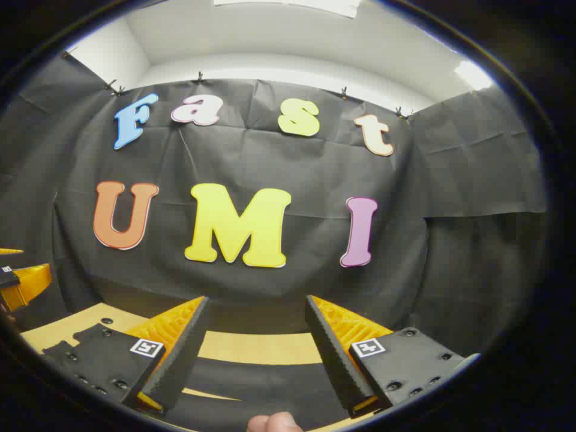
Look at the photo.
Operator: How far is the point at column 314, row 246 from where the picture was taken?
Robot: 70.1 centimeters
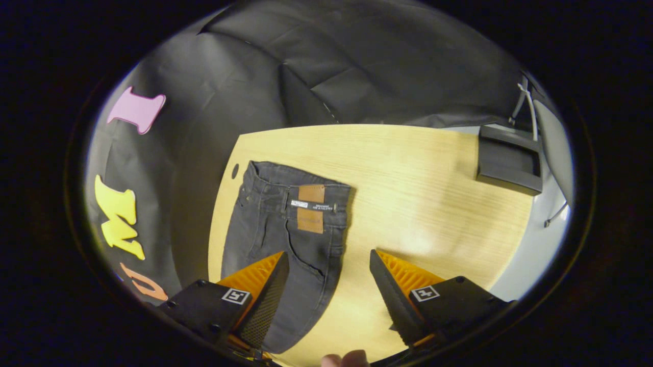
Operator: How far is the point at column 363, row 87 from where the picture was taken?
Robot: 61.9 centimeters
